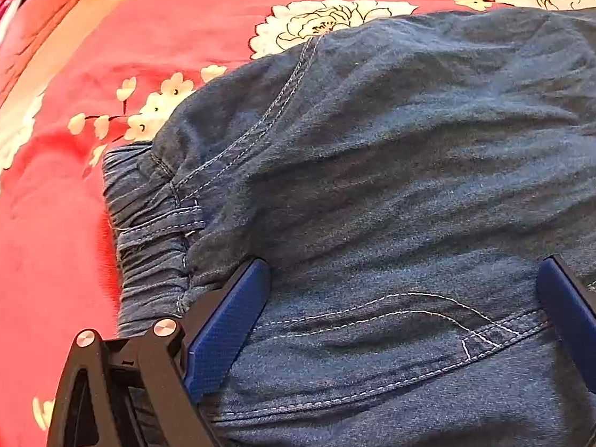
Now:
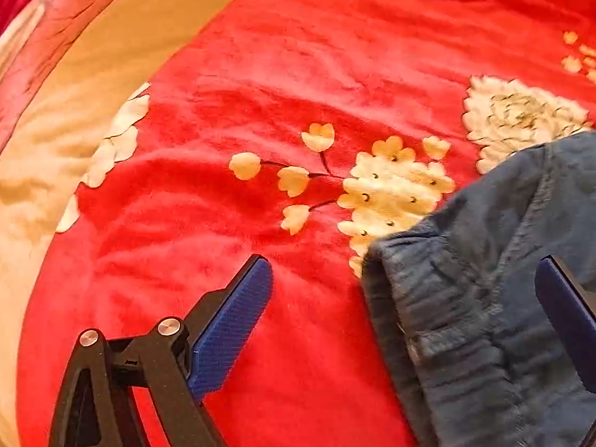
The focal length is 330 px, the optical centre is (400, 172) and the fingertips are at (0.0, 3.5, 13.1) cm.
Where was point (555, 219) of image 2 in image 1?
[295, 112]
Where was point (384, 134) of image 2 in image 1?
[171, 73]
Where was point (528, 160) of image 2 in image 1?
[284, 57]
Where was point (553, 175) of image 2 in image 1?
[306, 65]
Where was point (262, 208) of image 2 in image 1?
[85, 153]
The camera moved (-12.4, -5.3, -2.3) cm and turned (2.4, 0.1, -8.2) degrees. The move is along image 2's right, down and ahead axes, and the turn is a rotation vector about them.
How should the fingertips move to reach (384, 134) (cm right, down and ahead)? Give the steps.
Same point in image 1: (171, 73)
Lens distortion: too large to triangulate
Estimated depth ≈ 19.1 cm
Right of the camera = (x - centre x) · depth / focal length = (384 - 400) · 19.1 / 330 = -0.9 cm
Down from the camera = (y - centre y) · depth / focal length = (134 - 172) · 19.1 / 330 = -2.2 cm
Offset = (right, down, depth) - fingertips = (-0.9, -2.2, 19.1) - (0.0, 3.5, 13.1) = (-0.9, -5.7, 6.0) cm
Between the fingers? no
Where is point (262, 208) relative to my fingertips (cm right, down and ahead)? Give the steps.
Same point in image 1: (85, 153)
Lens distortion: too large to triangulate
Estimated depth ≈ 15.3 cm
Right of the camera ≈ -6.8 cm
Down from the camera ≈ 1.7 cm
Offset = (right, down, depth) - fingertips = (-6.8, 1.7, 15.3) - (0.0, 3.5, 13.1) = (-6.8, -1.8, 2.2) cm
Between the fingers? no
